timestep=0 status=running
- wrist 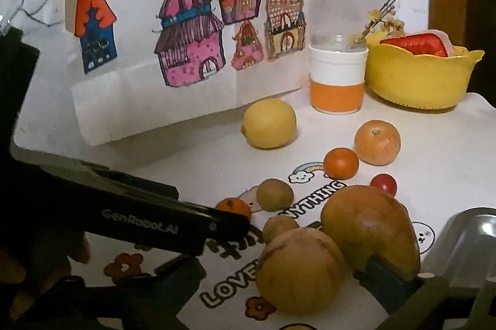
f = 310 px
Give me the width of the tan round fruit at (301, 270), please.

1.9 inches

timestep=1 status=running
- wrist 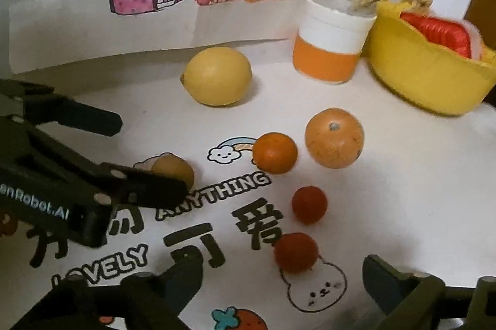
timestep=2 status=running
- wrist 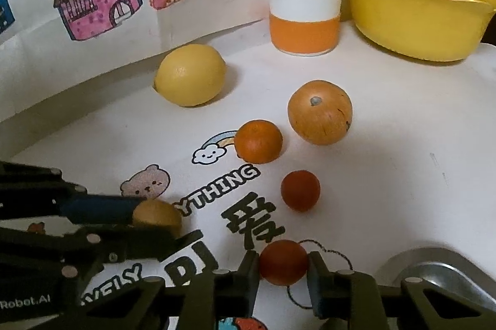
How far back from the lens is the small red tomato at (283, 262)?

5.3 inches

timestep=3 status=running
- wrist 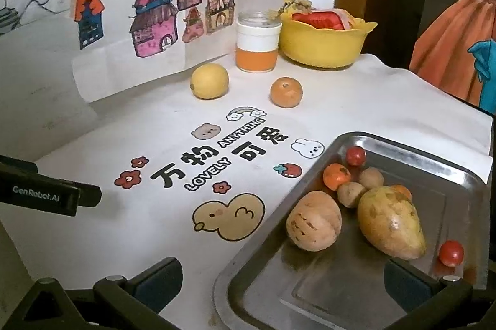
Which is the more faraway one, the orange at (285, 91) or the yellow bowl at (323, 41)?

the yellow bowl

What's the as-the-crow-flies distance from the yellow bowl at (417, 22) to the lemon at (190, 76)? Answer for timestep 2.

8.9 inches

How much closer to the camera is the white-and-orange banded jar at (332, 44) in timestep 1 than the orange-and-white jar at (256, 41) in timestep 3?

7.9 inches

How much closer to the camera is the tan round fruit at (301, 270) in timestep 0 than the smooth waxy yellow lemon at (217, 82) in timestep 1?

3.6 inches

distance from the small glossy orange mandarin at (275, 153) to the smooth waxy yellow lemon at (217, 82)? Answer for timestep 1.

3.4 inches

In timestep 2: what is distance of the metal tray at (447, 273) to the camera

6.0 inches

